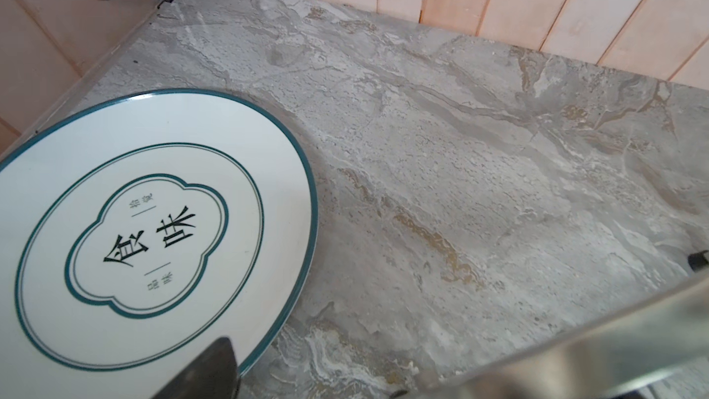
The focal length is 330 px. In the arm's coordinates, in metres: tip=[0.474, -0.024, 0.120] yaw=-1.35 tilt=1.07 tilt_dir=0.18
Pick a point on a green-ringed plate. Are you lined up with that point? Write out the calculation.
Green-ringed plate: at (118, 232)
Where the gripper would land if it went straight down: (372, 379)
Error right in the image ≈ -0.160 m
Error up in the image ≈ 0.073 m
Image right, in the arm's axes = (cos(yaw), sin(yaw)) = (cos(-1.35), sin(-1.35)) = (0.219, -0.976)
Image up, in the arm's axes = (-sin(yaw), cos(yaw)) = (0.976, 0.219)
Move = error right · image right + error up · image up = -0.160 · (0.219, -0.976) + 0.073 · (0.976, 0.219) = (0.036, 0.172) m
Target = tip + move = (0.474, -0.024) + (0.036, 0.172) = (0.510, 0.148) m
Distance to move = √(0.036² + 0.172²) = 0.176 m
Lined up (within 0.02 m)? 0.176 ≥ 0.02, so no
